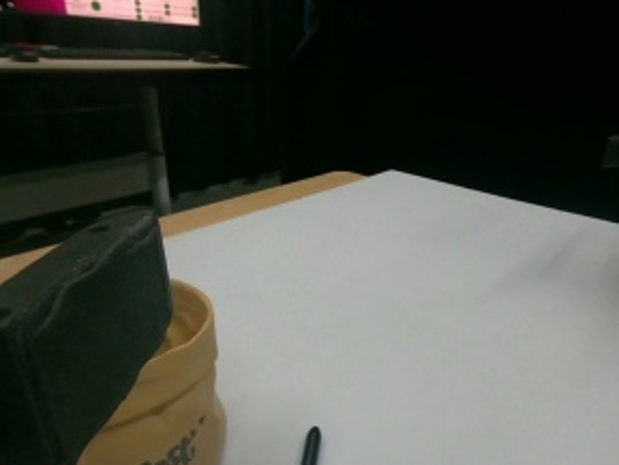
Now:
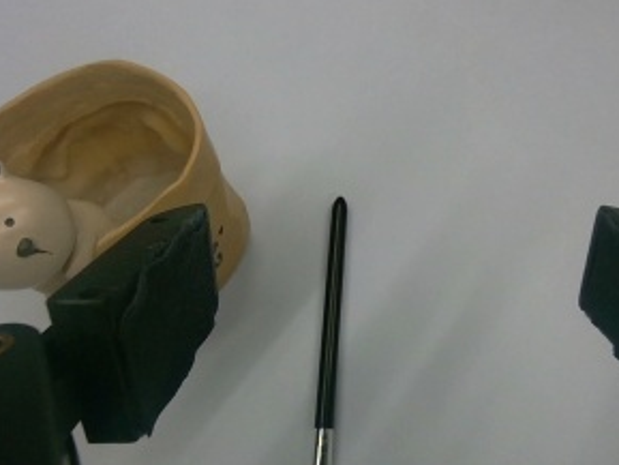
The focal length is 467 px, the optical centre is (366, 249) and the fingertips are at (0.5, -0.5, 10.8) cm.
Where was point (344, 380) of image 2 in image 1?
out of view
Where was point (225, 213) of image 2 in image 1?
[210, 404]
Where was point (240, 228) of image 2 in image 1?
[218, 431]
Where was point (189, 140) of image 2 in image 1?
[196, 330]
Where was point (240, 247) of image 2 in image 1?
[212, 458]
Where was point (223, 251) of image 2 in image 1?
[198, 446]
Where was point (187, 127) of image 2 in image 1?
[197, 323]
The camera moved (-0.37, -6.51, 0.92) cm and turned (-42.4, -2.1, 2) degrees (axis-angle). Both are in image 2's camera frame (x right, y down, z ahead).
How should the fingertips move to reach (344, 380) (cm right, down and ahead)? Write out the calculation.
Same point in image 1: out of view, so can't triangulate
Estimated depth ≈ 19.1 cm
Right of the camera = (x - centre x) · depth / focal length = (344 - 366) · 19.1 / 467 = -0.9 cm
Down from the camera = (y - centre y) · depth / focal length = (380 - 249) · 19.1 / 467 = 5.4 cm
Offset = (right, down, depth) - fingertips = (-0.9, 5.4, 19.1) - (0.5, -0.5, 10.8) = (-1.4, 5.9, 8.3) cm
If I closed now, would that point be between the fingertips? no
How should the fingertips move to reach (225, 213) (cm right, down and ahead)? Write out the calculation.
Same point in image 1: (210, 404)
Lens distortion: small
Without the rotation = (210, 404) rotated by (42.4, 2.1, -2) degrees = (224, 47)
Shift in y = 47 - 213 = -166 px
Pixels from centre = 47 - 249 = -202 px
Depth = (focal length · move down - pixels from centre · move ahead) / shift = (467 · (-6.51) - (-202) · 0.92) / (-166) = (-3040.17 - (-185.84)) / (-166) = -2854.33 / (-166) = 17.2 cm
Right of the camera = (x - centre x) · depth / focal length = (225 - 366) · 17.2 / 467 = -5.2 cm
Down from the camera = (y - centre y) · depth / focal length = (213 - 249) · 17.2 / 467 = -1.3 cm
Offset = (right, down, depth) - fingertips = (-5.2, -1.3, 17.2) - (0.5, -0.5, 10.8) = (-5.7, -0.8, 6.4) cm
If I closed now, would that point be between the fingertips? no
